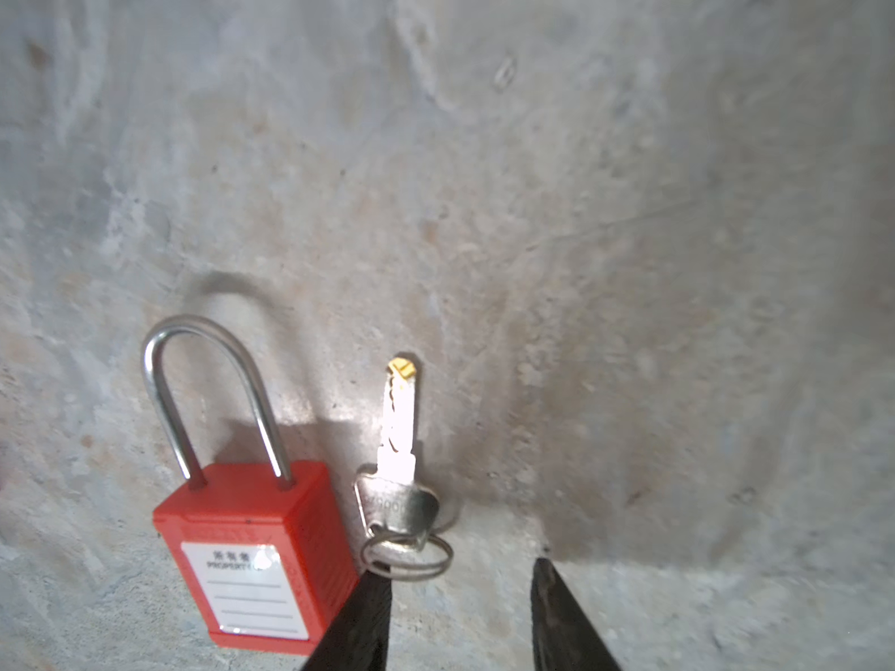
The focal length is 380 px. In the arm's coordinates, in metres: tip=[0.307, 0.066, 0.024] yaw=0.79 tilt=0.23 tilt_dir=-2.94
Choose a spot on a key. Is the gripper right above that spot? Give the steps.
Key: at (397, 500)
Where the gripper would land: (456, 544)
Error right in the picture ~ -0.016 m
Error up in the picture ~ 0.014 m
Picture right, in the arm's axes = (cos(yaw), sin(yaw)) = (cos(0.79), sin(0.79)) = (0.704, 0.710)
Picture up, in the arm's axes = (-sin(yaw), cos(yaw)) = (-0.710, 0.704)
Move = error right * picture right + error up * picture up = -0.016 * (0.704, 0.710) + 0.014 * (-0.710, 0.704) = (-0.021, -0.002) m
New position = tip + move = (0.307, 0.066) + (-0.021, -0.002) = (0.286, 0.064) m
Distance to move = sqrt((-0.021)**2 + (-0.002)**2) = 0.021 m
Lined up (within 0.02 m)? 0.021 >= 0.02, so no
